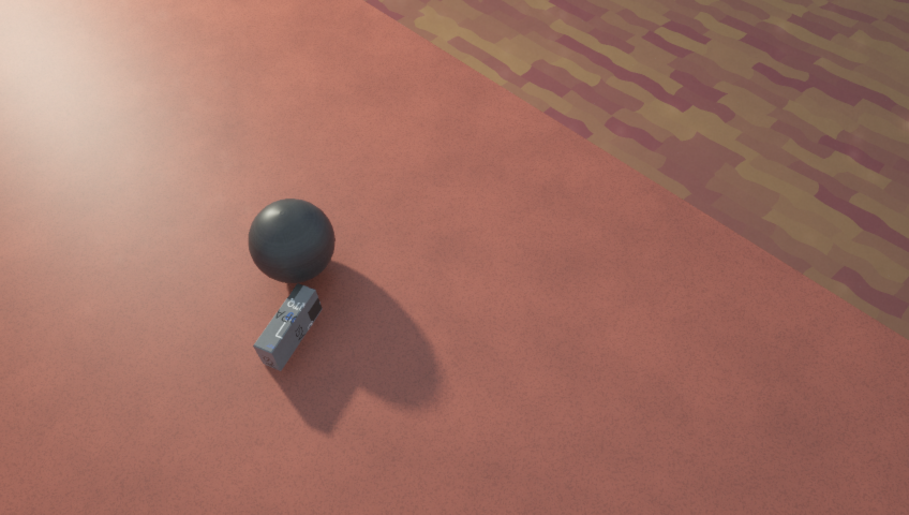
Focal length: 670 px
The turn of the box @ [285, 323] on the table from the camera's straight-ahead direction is 27 degrees.
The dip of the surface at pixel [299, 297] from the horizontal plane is 1 degree.
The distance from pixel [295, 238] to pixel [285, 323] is 0.063 meters.
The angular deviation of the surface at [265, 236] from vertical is 52 degrees.
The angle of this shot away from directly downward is 37 degrees.
